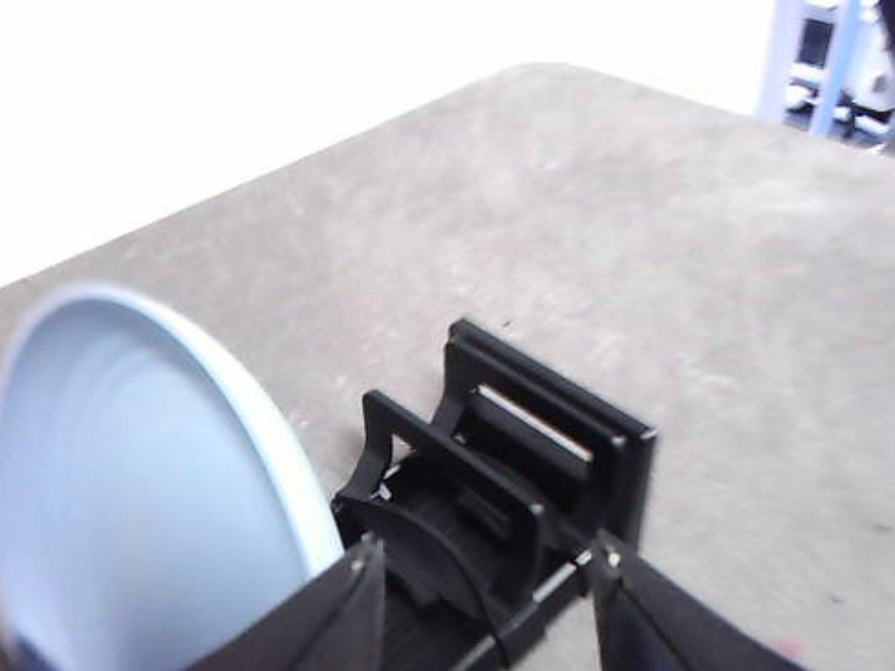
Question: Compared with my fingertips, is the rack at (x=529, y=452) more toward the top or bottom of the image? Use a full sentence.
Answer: The rack at (x=529, y=452) is nearer the top of the image than the fingertips.

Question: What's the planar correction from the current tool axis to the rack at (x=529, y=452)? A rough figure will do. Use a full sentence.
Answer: The alignment correction needed for the rack at (x=529, y=452) in the gripper's frame is 0.02 m to the right and 0.09 m down.

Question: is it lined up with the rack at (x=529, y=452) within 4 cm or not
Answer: no

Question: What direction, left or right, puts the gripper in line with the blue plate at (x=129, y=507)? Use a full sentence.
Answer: The blue plate at (x=129, y=507) is positioned to the gripper's left.

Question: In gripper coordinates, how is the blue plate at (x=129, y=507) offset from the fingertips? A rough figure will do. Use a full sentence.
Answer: The fingertips will meet the blue plate at (x=129, y=507) after a gripper-frame move of 0.12 m to the left, 0.06 m down and 0.13 m forward.

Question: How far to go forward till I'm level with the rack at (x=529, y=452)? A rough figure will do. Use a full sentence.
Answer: Moving straight along its axis, the tool tip reaches the level of the rack at (x=529, y=452) after 0.23 m.

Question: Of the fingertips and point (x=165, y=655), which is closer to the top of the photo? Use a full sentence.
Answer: The fingertips are nearer the top of the photo than point (x=165, y=655).

